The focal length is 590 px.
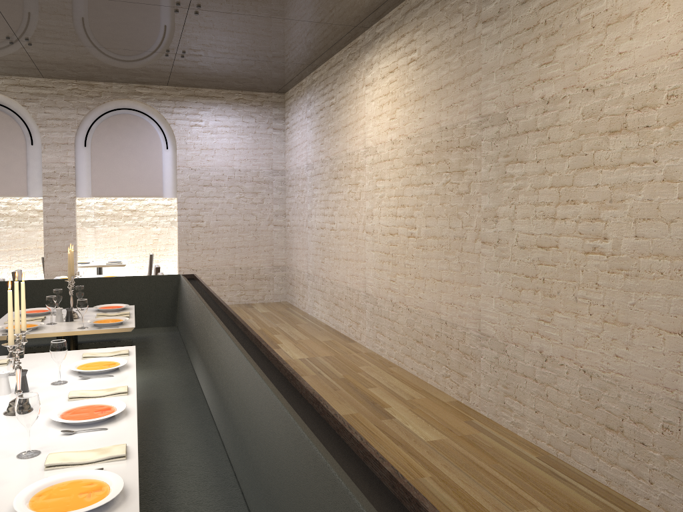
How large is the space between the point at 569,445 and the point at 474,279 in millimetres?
1514

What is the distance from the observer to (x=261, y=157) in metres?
10.8

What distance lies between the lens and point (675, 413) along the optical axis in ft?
10.3

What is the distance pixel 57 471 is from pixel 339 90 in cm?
668

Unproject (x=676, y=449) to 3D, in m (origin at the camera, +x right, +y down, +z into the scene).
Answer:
(1.77, 1.15, 3.13)

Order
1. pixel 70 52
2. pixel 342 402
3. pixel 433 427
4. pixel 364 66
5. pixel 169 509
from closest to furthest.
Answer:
pixel 169 509
pixel 433 427
pixel 342 402
pixel 364 66
pixel 70 52

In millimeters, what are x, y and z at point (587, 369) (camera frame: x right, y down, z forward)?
(1553, 871, 3734)

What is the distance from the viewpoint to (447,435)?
4427mm

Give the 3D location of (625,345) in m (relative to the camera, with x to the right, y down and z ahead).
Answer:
(1.65, 0.67, 3.44)

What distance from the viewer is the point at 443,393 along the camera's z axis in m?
5.45

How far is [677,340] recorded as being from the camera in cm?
311

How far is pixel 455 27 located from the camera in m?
5.18

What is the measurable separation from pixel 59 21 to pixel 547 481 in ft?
22.1

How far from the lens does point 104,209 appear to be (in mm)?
11333

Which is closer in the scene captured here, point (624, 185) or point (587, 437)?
point (624, 185)

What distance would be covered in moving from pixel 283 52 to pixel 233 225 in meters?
3.69

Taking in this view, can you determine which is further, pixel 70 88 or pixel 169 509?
pixel 70 88

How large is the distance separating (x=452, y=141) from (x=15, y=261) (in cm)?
904

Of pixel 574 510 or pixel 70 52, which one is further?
pixel 70 52

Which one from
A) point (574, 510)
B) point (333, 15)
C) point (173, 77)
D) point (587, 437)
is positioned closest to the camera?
point (574, 510)

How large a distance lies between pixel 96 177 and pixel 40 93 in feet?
5.12

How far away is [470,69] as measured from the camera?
195 inches

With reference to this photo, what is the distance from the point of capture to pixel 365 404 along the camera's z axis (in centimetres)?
514
